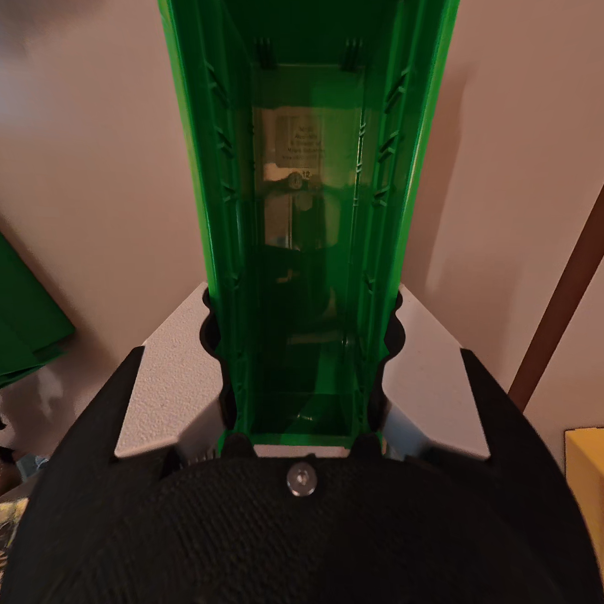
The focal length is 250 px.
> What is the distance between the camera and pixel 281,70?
about 16 cm
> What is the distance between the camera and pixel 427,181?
about 19 cm
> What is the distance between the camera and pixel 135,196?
about 23 cm
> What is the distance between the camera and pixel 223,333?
about 13 cm
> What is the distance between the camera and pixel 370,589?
about 4 cm
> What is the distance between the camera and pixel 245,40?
about 14 cm
